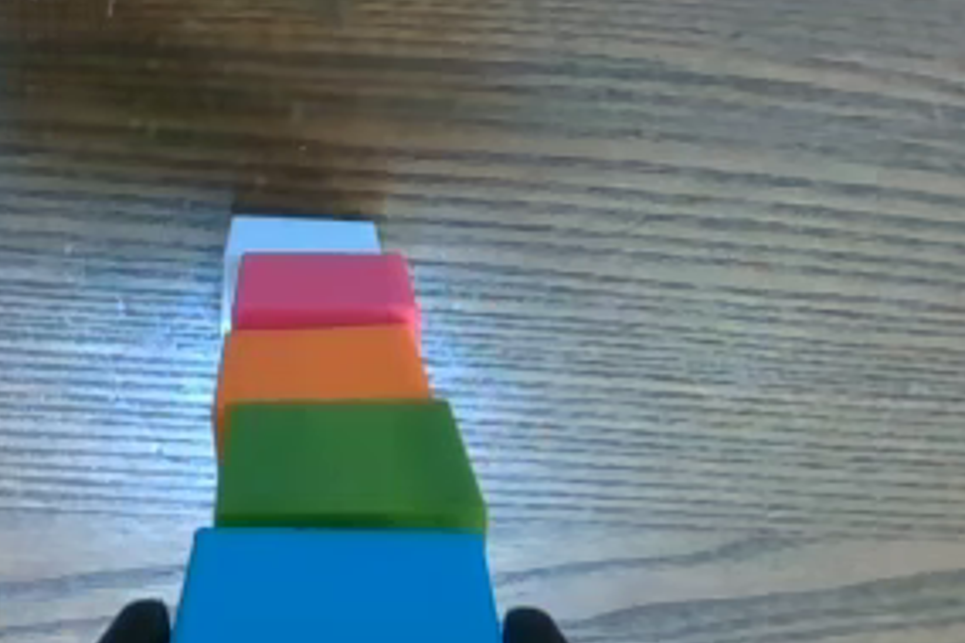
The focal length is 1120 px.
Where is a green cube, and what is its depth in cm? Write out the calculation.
Location: (327, 464)
Edge pixels: (223, 461), (471, 468)
Apparent span = √((471 − 223)² + (468 − 461)²) = 248 px
True span ≈ 2.4 cm
Depth = focal length × true span / apparent span = 1120 × 2.4 / 248 = 10.8 cm
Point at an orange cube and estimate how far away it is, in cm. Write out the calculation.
Location: (283, 365)
Edge pixels: (219, 389), (415, 347)
Apparent span = √((415 − 219)² + (389 − 347)²) = 200 px
True span ≈ 2.5 cm
Depth = focal length × true span / apparent span = 1120 × 2.5 / 200 = 14.0 cm
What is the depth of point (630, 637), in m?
0.23
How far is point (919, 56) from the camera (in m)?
0.20
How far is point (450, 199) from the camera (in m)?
0.20
